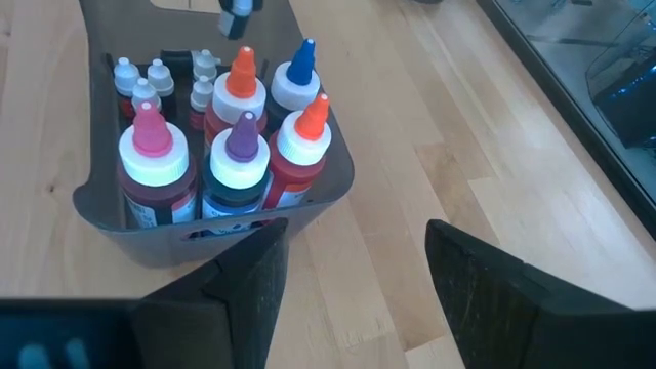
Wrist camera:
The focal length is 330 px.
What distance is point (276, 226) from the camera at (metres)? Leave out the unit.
0.101

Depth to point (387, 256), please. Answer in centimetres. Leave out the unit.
27.2

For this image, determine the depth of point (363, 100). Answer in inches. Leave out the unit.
14.2

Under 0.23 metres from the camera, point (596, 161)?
no

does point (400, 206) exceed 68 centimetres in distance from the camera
no

